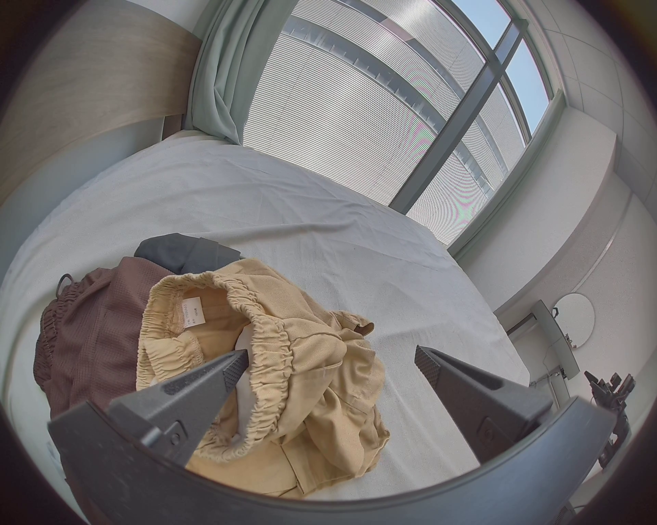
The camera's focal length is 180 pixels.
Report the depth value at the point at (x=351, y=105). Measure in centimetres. 81.8cm
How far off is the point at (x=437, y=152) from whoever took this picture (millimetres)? 1078mm
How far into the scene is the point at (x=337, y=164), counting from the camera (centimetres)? 108.2cm
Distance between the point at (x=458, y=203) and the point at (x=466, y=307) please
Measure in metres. 1.262m
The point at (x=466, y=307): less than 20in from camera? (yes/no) no
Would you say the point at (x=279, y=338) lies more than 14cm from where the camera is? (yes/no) no
